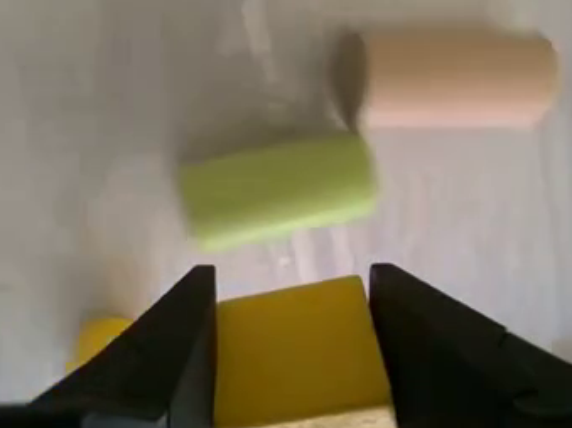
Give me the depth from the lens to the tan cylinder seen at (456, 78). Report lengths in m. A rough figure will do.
0.17m
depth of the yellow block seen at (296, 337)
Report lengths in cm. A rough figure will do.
9cm
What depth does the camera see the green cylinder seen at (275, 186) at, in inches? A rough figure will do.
7in
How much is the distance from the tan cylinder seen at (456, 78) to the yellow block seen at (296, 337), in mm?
112mm
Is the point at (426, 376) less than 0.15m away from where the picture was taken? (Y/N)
Y
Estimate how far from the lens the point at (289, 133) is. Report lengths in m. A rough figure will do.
0.19m
